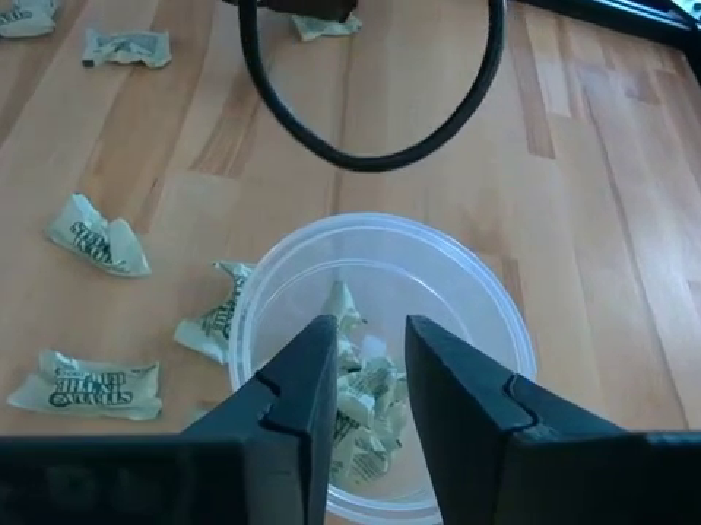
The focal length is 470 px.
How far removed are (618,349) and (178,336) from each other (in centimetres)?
25.2

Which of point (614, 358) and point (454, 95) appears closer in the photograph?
point (614, 358)

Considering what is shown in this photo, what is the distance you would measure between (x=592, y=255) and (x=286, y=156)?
212mm

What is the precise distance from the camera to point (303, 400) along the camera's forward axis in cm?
6.8

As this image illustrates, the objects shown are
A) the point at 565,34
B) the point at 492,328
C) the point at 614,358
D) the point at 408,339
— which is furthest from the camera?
the point at 565,34

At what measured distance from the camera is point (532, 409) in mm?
64

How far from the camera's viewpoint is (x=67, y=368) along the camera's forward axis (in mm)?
199

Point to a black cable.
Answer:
(376, 162)

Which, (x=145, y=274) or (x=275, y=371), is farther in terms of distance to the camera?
(x=145, y=274)

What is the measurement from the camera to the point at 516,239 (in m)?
0.311

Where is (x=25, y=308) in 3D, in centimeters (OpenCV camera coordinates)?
(-14.9, 2.1, 21.2)

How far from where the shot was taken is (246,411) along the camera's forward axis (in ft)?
0.209

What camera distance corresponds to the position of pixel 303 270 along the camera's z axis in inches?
7.21

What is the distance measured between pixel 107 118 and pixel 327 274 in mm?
178

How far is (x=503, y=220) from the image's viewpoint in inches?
12.43

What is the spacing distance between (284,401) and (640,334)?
302 millimetres

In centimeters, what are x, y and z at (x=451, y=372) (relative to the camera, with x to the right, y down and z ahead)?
(1.6, 1.8, 7.6)

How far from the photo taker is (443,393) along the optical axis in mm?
79
